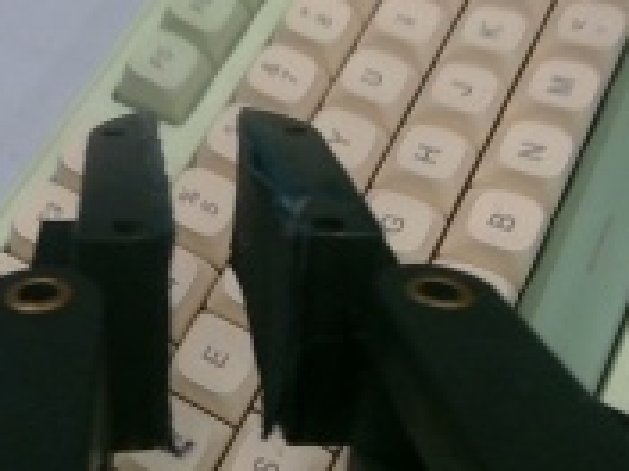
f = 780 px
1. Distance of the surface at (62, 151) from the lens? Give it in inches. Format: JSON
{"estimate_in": 6.6}
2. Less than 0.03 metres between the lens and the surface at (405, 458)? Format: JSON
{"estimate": false}
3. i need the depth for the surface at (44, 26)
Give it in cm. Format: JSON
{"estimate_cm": 23.8}
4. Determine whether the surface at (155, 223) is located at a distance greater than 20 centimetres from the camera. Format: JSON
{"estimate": false}
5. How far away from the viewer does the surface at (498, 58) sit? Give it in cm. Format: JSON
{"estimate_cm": 18.9}
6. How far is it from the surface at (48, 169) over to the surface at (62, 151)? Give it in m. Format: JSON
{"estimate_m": 0.006}
